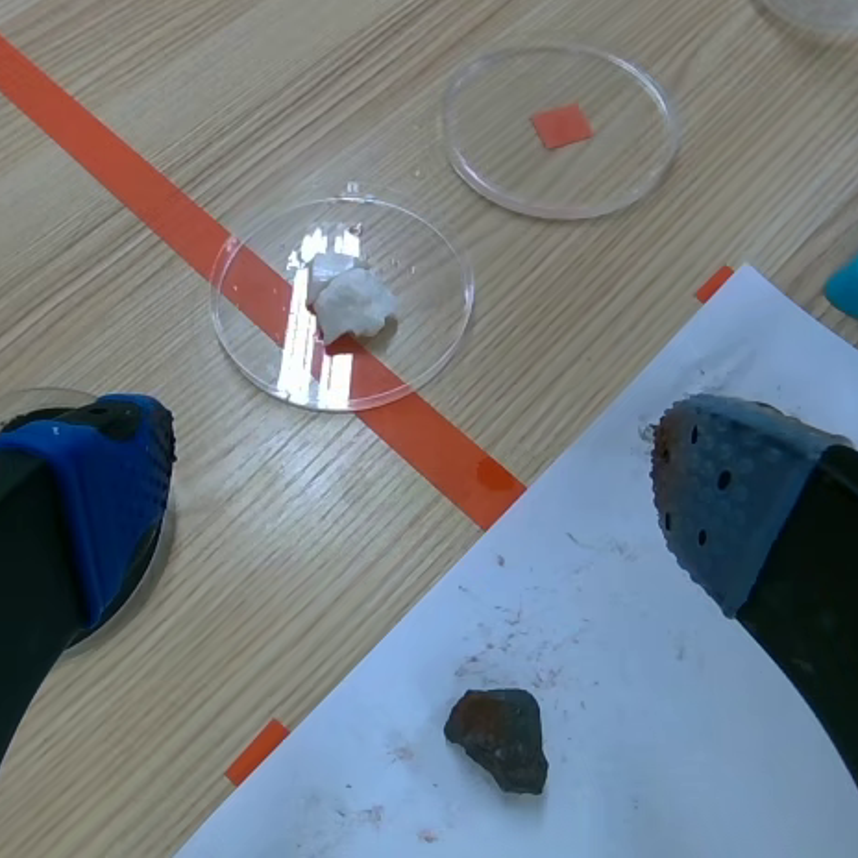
<question>Looking at the picture, what's the actual width of the dark brown mineral near (496, 727)?</question>
<answer>About 0.9 inches across.</answer>
<question>I'm wondering how far the petri dish near (587, 178) is from the dark brown mineral near (496, 727).</question>
<answer>Just about 8.0 inches.</answer>
<question>camera to the petri dish near (587, 178) distance pls</question>
<answer>Roughly 10.9 inches from the viewpoint.</answer>
